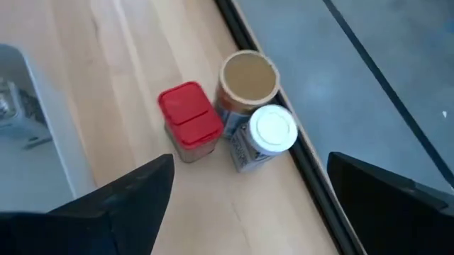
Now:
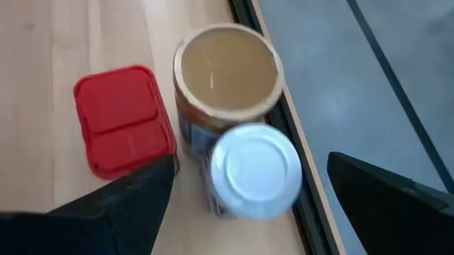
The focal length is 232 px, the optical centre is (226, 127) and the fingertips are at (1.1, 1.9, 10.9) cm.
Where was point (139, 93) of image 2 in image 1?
[196, 98]
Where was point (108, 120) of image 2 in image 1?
[182, 116]
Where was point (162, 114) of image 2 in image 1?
[211, 109]
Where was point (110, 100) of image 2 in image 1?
[181, 104]
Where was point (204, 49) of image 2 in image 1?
[235, 69]
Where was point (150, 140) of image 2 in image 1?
[207, 125]
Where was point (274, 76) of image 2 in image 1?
[274, 78]
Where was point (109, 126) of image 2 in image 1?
[183, 119]
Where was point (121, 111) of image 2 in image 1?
[188, 110]
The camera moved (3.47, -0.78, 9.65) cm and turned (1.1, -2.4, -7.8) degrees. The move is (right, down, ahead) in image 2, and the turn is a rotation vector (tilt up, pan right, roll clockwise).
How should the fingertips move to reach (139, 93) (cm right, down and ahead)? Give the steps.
Same point in image 1: (196, 98)
Lens distortion: small
Without the rotation = (196, 98) rotated by (-1.1, 2.4, 7.8) degrees = (210, 99)
Parallax in x = 210 - 139 = 71 px
Pixels from centre = 210 - 226 = -16 px
Depth = (focal length * move right - pixels from centre * move ahead) / parallax = (232 * 3.47 - (-16) * 9.65) / 71 = (805.04 - (-154.4)) / 71 = 959.44 / 71 = 13.5 cm
Right of the camera = (x - centre x) * depth / focal length = (139 - 226) * 13.5 / 232 = -5.1 cm
Down from the camera = (y - centre y) * depth / focal length = (93 - 127) * 13.5 / 232 = -2.0 cm
Offset = (right, down, depth) - fingertips = (-5.1, -2.0, 13.5) - (1.1, 1.9, 10.9) = (-6.2, -3.9, 2.6) cm
Would closing now pinch that exact spot? no
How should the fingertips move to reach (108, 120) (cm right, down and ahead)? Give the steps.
Same point in image 1: (182, 116)
Lens distortion: small
Without the rotation = (182, 116) rotated by (-1.1, 2.4, 7.8) degrees = (194, 115)
Parallax in x = 194 - 108 = 86 px
Pixels from centre = 194 - 226 = -32 px
Depth = (focal length * move right - pixels from centre * move ahead) / parallax = (232 * 3.47 - (-32) * 9.65) / 86 = (805.04 - (-308.8)) / 86 = 1113.84 / 86 = 13.0 cm
Right of the camera = (x - centre x) * depth / focal length = (108 - 226) * 13.0 / 232 = -6.6 cm
Down from the camera = (y - centre y) * depth / focal length = (120 - 127) * 13.0 / 232 = -0.4 cm
Offset = (right, down, depth) - fingertips = (-6.6, -0.4, 13.0) - (1.1, 1.9, 10.9) = (-7.7, -2.3, 2.1) cm
Would closing now pinch that exact spot? no
